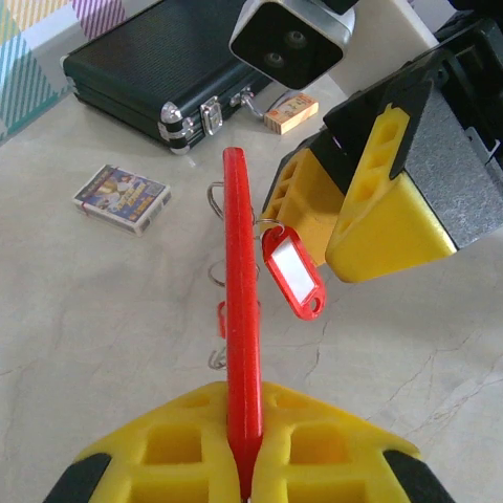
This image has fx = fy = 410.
If this photo were flipped upside down, would the red key tag at (290, 264) appear above the small wooden block at (300, 107)?
=> Yes
Seen through the back of a slide of this image, which side holds the black case at (161, 72), right or left?
=> Right
A gripper starting at the camera moves straight at a fixed speed. Which of the small wooden block at (300, 107) or the red key tag at (290, 264) takes more time to reach?
=> The small wooden block
